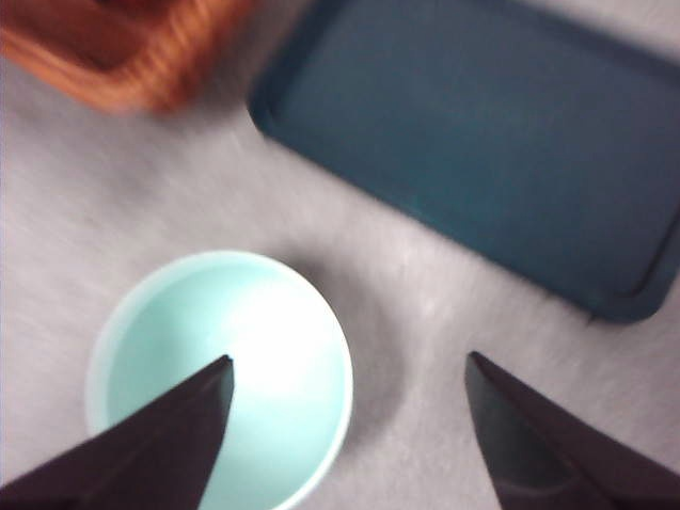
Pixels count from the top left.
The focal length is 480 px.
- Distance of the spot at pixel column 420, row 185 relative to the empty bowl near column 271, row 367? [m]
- About 0.136 m
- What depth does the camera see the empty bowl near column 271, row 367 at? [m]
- About 0.272 m
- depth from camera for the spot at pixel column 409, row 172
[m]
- About 0.287 m
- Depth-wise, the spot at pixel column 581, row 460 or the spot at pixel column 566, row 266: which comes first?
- The spot at pixel column 581, row 460
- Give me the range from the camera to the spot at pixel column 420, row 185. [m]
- About 0.284 m
